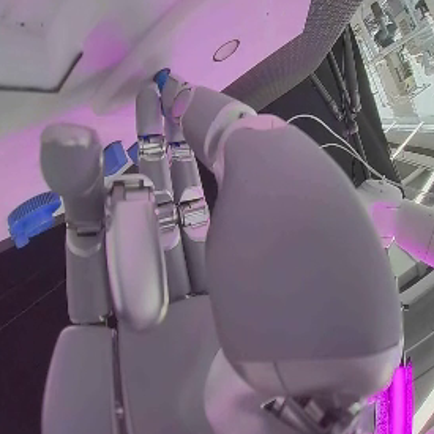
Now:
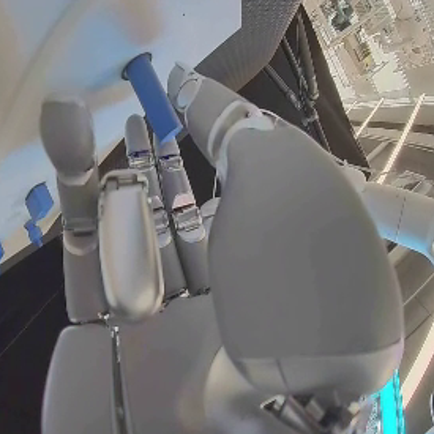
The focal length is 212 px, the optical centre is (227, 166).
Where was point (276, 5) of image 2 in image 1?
[335, 14]
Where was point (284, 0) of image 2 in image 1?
[343, 9]
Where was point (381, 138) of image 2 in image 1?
[417, 163]
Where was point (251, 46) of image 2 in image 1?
[305, 52]
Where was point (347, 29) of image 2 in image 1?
[390, 46]
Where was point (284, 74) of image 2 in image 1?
[328, 85]
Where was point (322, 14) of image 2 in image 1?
[365, 29]
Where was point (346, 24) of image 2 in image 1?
[389, 41]
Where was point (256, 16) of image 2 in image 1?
[316, 24]
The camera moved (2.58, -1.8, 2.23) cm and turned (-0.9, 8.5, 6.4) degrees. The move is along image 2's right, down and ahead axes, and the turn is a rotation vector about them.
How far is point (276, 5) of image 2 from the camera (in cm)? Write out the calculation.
Match in image 1: (335, 14)
Lens distortion: too large to triangulate
Depth by eye ≈ 21.9 cm
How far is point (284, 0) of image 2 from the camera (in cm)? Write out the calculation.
Match in image 1: (343, 9)
Lens distortion: too large to triangulate
Depth by eye ≈ 21.8 cm
